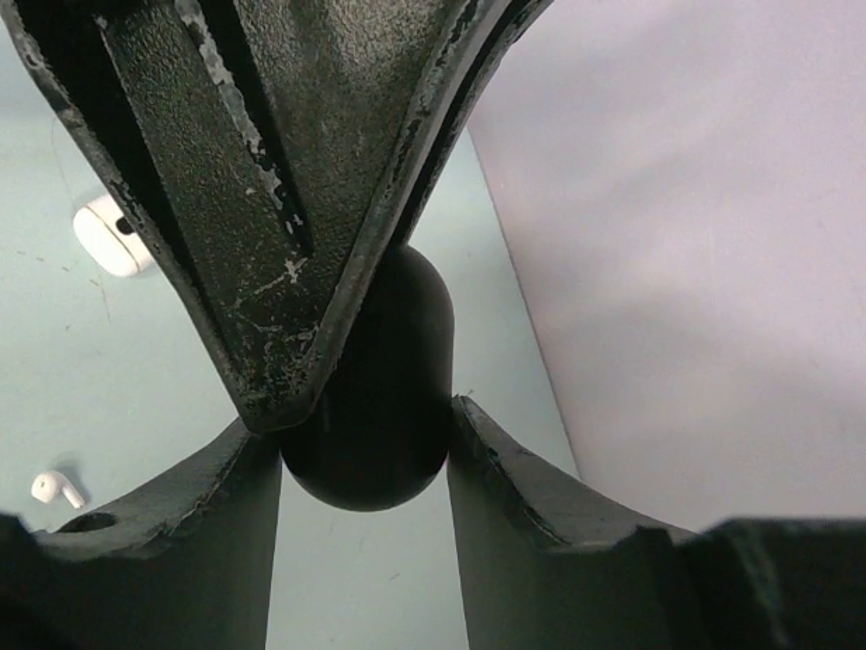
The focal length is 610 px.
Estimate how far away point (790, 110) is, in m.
0.408
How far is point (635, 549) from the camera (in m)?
0.045
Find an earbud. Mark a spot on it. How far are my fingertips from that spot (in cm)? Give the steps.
Where the fingertips would meet: pixel (366, 409), depth ≈ 14.9 cm
Earbud: pixel (51, 483), depth ≈ 34.9 cm
Ahead = object depth - fingertip depth = 34.9 - 14.9 = 20.0 cm
Right of the fingertips ≈ -18.4 cm
Down from the fingertips ≈ 6.7 cm
Total distance = √(ahead² + right² + down²) = √(20.0² + (-18.4)² + 6.7²) = 28.0 cm
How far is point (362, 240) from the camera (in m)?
0.093
